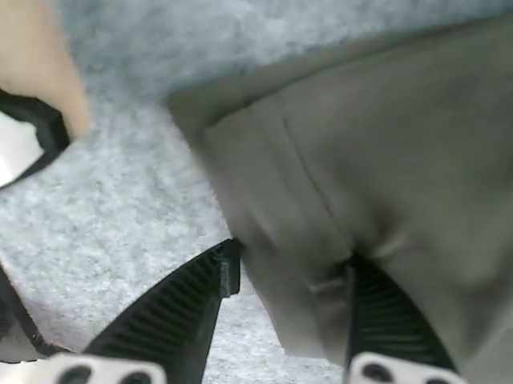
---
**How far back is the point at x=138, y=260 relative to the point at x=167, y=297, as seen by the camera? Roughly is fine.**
3 cm.

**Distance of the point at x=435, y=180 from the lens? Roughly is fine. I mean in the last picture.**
9 cm.

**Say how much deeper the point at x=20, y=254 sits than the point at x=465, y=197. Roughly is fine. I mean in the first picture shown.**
4 cm.

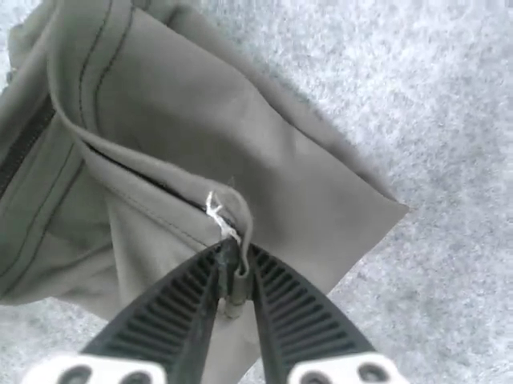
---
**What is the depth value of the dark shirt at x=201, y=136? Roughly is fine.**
15 cm.

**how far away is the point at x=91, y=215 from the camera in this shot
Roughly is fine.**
17 cm.

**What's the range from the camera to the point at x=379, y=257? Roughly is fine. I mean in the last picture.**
20 cm.

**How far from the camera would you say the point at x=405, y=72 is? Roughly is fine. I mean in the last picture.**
17 cm.

